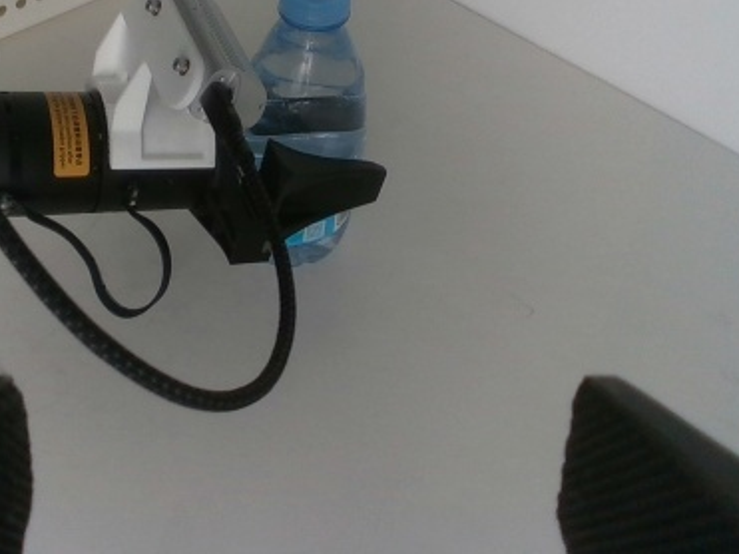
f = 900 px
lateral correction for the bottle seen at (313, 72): right
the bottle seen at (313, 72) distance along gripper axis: 11.9 in
